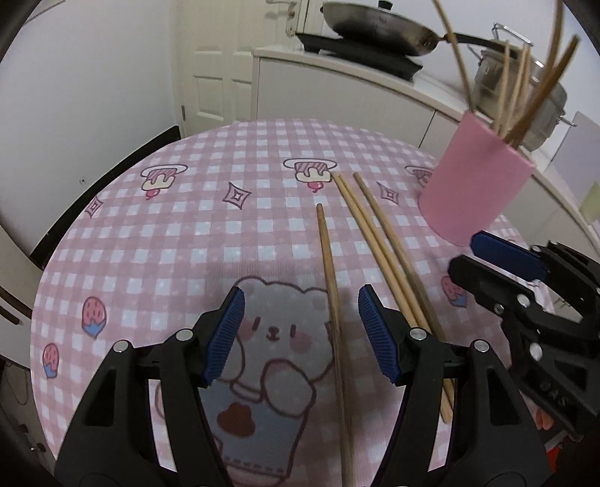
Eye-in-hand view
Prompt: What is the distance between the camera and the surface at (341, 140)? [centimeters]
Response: 26.7 cm

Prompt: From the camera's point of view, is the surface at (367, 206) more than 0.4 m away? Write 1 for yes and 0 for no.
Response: 0

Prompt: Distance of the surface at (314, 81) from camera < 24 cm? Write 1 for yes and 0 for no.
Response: 0

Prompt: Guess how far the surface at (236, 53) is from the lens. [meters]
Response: 0.851 m

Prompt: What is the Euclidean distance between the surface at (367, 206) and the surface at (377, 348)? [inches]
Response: 5.4 in

